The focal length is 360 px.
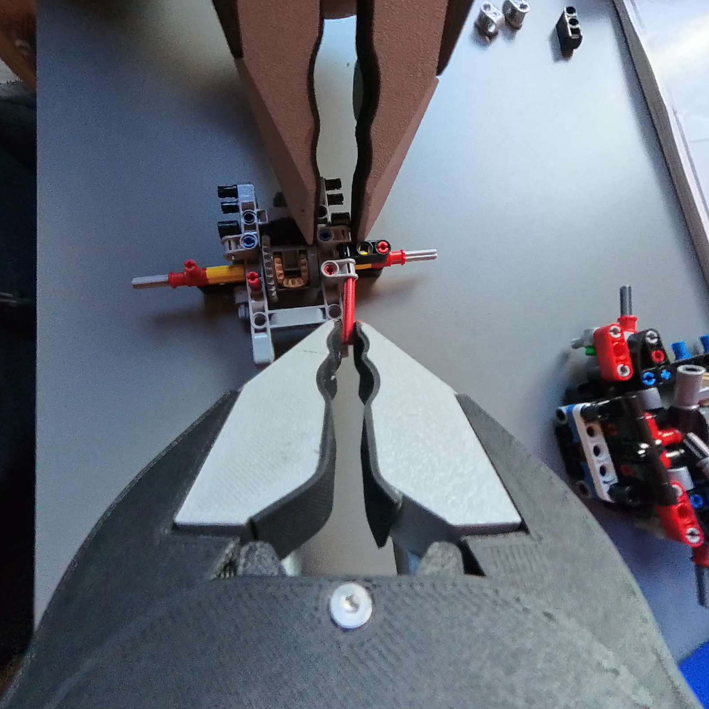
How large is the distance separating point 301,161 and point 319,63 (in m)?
0.118

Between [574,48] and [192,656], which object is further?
[574,48]

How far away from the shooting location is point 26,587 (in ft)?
0.743

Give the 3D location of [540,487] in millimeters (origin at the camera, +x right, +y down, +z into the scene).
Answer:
(37, 27, 72)

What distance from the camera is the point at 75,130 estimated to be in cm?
18.5

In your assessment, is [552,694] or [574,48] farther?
[574,48]

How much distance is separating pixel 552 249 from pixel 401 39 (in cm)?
12.0

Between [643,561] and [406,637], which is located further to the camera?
[643,561]

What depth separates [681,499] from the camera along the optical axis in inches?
5.32

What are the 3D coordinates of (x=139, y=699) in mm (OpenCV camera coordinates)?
(-25, 40, 40)

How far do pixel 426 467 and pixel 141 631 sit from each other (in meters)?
0.054

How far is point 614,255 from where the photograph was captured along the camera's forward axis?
18.6cm

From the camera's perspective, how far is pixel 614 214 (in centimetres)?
19.1

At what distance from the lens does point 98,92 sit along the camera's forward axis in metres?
0.191

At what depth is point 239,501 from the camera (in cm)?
6.7

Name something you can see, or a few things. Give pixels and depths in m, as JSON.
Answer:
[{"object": "grey table", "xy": [131, 119], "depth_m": 0.188}, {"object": "small light grey connector", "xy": [338, 267], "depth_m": 0.152}, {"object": "small brick-built gear assembly", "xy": [283, 266], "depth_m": 0.157}, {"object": "larger brick-built model", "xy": [660, 431], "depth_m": 0.144}, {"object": "printed booklet", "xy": [706, 72], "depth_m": 0.205}, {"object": "thin red axle", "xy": [349, 302], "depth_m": 0.145}]

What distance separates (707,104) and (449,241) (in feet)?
0.545

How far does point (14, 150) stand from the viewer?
30.1 centimetres
